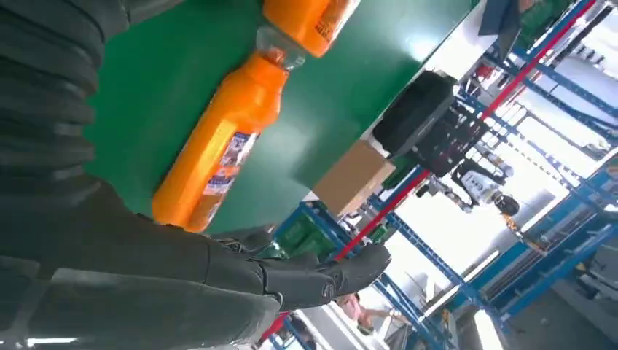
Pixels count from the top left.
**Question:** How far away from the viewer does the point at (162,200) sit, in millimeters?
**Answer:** 414 mm

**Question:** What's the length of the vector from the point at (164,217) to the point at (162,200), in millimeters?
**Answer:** 24 mm

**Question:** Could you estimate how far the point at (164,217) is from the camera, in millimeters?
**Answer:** 419 mm

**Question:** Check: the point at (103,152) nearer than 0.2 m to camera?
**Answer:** no

